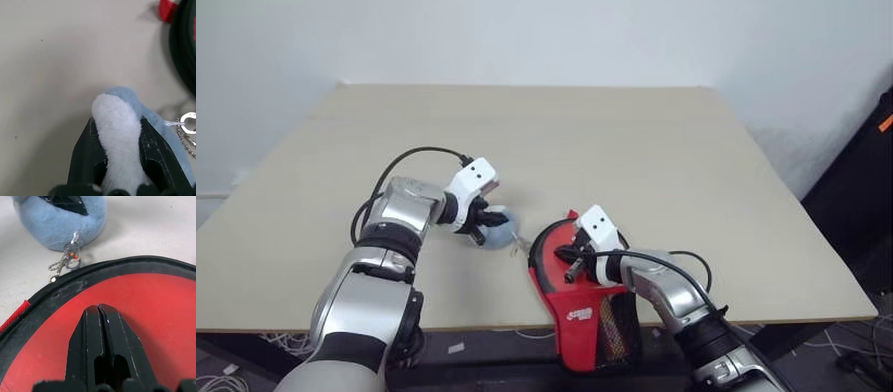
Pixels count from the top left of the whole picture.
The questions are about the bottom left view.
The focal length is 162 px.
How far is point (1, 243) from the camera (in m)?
0.19
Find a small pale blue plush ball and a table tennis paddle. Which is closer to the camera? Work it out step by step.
Small pale blue plush ball: pixel (60, 220), depth ~ 14.3 cm
Table tennis paddle: pixel (145, 314), depth ~ 10.4 cm
Comparison: 10.4 < 14.3
Answer: table tennis paddle
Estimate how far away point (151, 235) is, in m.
0.17
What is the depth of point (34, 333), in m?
0.10
